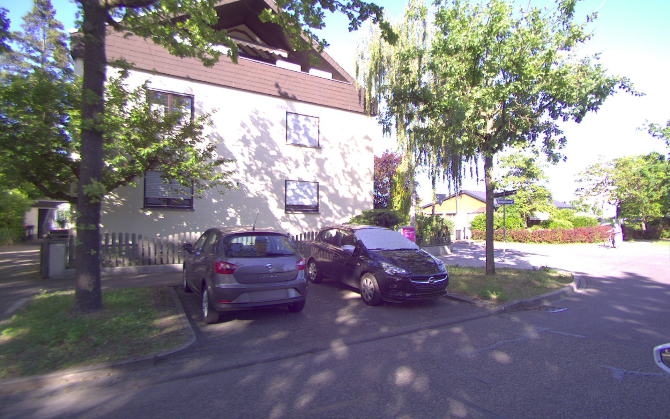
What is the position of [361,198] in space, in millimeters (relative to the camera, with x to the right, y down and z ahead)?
(1138, -622, 16287)

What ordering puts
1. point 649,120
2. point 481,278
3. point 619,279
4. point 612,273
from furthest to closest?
point 649,120 > point 612,273 > point 619,279 > point 481,278

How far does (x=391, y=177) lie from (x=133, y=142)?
15.6m

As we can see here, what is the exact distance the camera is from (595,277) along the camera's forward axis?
381 inches

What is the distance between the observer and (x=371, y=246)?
22.9 ft

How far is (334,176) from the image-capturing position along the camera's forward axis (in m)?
15.5

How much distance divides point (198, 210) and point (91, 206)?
7.70 m

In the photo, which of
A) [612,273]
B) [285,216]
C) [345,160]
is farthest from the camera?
[345,160]

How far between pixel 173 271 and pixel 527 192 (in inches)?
1280

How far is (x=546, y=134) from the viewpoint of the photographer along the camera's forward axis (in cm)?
997

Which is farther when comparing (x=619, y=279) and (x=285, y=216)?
(x=285, y=216)

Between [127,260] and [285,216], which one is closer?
[127,260]

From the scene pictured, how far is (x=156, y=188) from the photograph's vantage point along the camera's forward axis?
12.0m

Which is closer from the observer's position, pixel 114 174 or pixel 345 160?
pixel 114 174

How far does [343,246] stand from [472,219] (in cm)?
2725

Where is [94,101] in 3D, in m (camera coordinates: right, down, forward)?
(-3.62, -1.58, 5.11)

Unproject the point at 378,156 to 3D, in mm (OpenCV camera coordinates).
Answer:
(2692, -3549, 22731)

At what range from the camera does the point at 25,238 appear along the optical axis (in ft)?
70.9

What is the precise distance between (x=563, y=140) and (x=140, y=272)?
1264 cm

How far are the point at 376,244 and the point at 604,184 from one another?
1726 inches

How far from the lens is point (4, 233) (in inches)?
727

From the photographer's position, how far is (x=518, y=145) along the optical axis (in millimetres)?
8922

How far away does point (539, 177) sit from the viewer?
29632 mm
